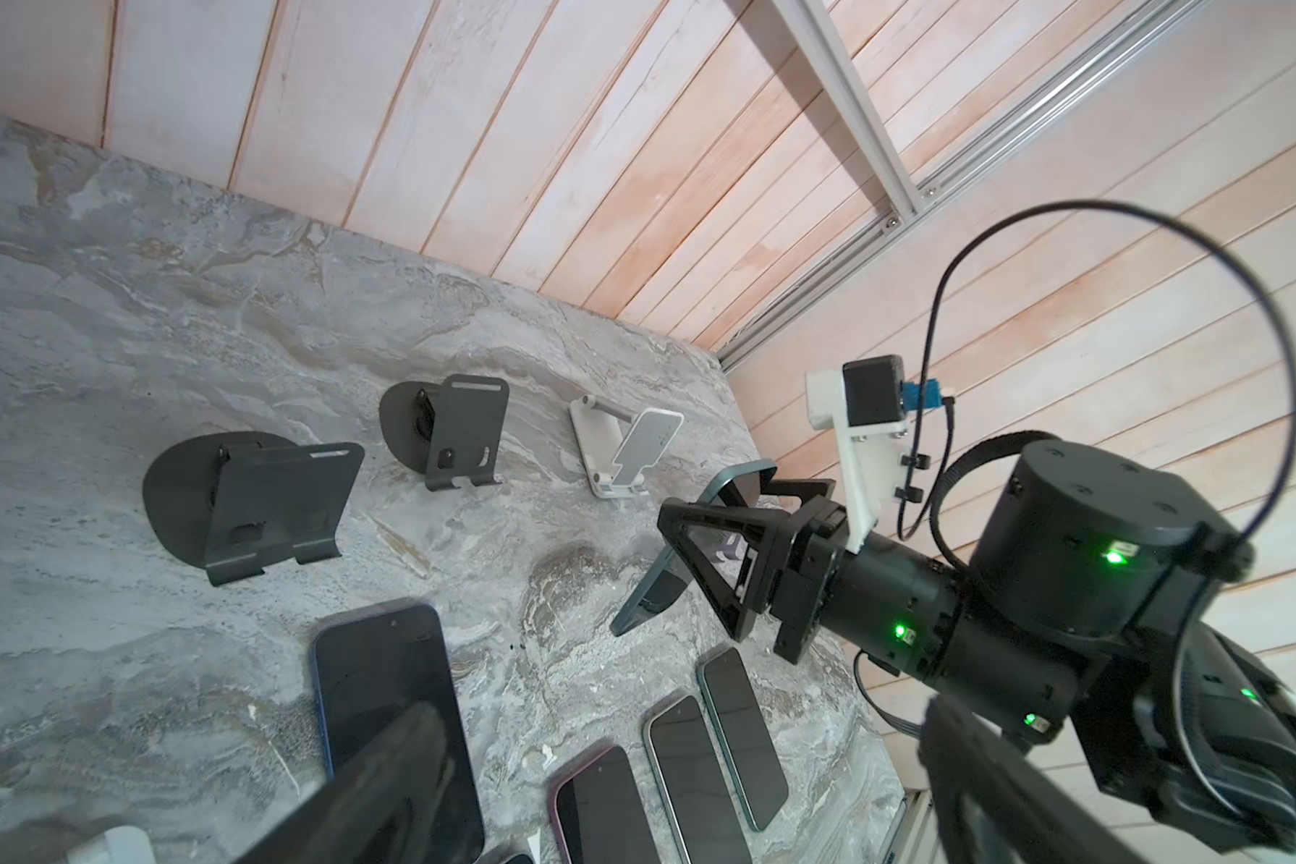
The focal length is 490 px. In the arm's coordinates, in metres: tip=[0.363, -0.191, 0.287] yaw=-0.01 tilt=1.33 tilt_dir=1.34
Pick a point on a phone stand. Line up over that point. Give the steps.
Phone stand: at (243, 496)
Where the gripper would land: below the image
Offset right in the image ≈ -0.097 m
Offset up in the image ≈ 0.116 m
Image right, in the arm's axes = (cos(yaw), sin(yaw)) = (cos(-0.01), sin(-0.01)) = (1.000, -0.010)
Image up, in the arm's axes = (-sin(yaw), cos(yaw)) = (0.010, 1.000)
Move = offset right · image right + offset up · image up = -0.097 · (1.000, -0.010) + 0.116 · (0.010, 1.000) = (-0.096, 0.117) m
Goal = tip + move = (0.363, -0.191) + (-0.096, 0.117) = (0.267, -0.074) m
Length of the move = √((-0.096)² + 0.117²) = 0.151 m
Lined up before the move (within 0.02 m)? 0.151 ≥ 0.02, so no
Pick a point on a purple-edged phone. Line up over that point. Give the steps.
Purple-edged phone: at (595, 800)
Where the gripper would land: below the image
Offset right in the image ≈ 0.174 m
Offset up in the image ≈ 0.049 m
Image right, in the arm's axes = (cos(yaw), sin(yaw)) = (cos(-0.01), sin(-0.01)) = (1.000, -0.010)
Image up, in the arm's axes = (-sin(yaw), cos(yaw)) = (0.010, 1.000)
Move = offset right · image right + offset up · image up = 0.174 · (1.000, -0.010) + 0.049 · (0.010, 1.000) = (0.174, 0.047) m
Goal = tip + move = (0.363, -0.191) + (0.174, 0.047) = (0.537, -0.144) m
Length of the move = √(0.174² + 0.047²) = 0.180 m
Lined up before the move (within 0.02 m)? 0.180 ≥ 0.02, so no
